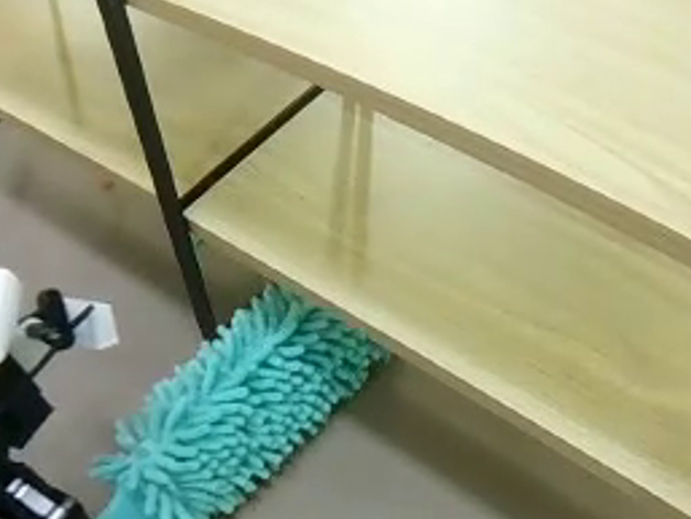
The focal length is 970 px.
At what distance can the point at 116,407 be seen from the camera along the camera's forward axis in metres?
0.73

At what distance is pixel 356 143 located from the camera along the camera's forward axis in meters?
0.66

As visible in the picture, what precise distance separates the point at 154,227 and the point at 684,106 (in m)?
0.55

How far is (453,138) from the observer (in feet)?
1.34

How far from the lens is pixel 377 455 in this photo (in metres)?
0.69

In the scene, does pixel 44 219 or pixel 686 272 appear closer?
pixel 686 272

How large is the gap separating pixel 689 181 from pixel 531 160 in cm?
6.5

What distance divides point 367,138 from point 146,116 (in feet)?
0.55

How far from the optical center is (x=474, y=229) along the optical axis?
0.61 metres

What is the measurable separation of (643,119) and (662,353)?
0.615ft

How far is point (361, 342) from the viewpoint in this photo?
703mm

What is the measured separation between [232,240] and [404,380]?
19.0 cm

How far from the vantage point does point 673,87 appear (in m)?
0.41

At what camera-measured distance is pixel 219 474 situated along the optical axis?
62.9cm

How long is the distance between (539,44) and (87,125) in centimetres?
38.9

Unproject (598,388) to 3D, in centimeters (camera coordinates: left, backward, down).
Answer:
(-14.1, -52.4, 7.0)

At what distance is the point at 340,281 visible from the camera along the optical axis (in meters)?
0.59

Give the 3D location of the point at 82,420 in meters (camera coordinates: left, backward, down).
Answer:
(0.204, -0.723, 0.121)

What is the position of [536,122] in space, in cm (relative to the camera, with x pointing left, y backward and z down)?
(-7.9, -39.9, -5.8)
